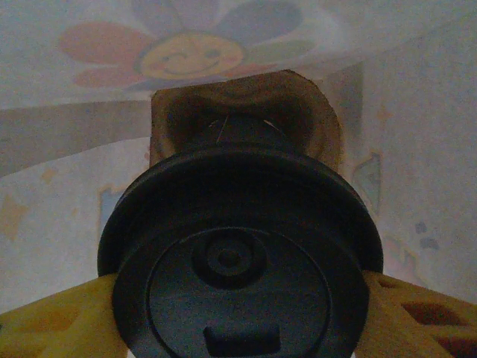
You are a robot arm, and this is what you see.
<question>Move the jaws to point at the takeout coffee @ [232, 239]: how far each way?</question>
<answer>Left: 0.2 centimetres and up: 2.9 centimetres</answer>
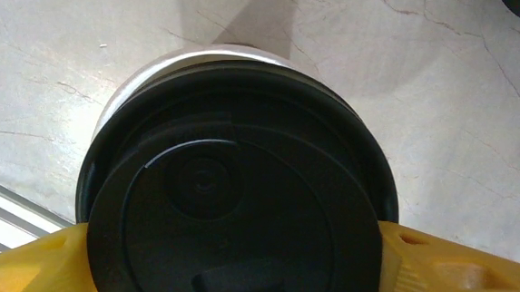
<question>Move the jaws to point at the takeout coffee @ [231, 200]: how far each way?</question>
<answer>Left: 0.0 centimetres and up: 2.0 centimetres</answer>
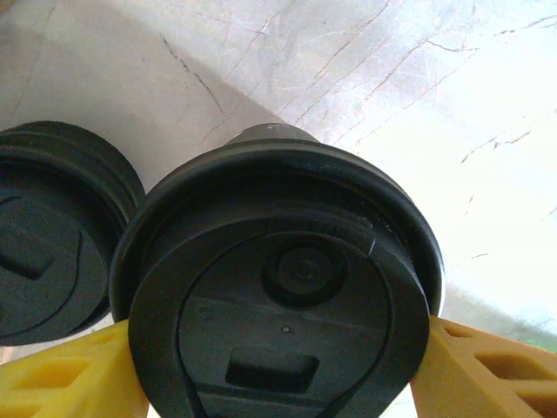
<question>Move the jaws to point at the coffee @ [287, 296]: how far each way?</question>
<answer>Right: 0.2 centimetres and up: 2.0 centimetres</answer>
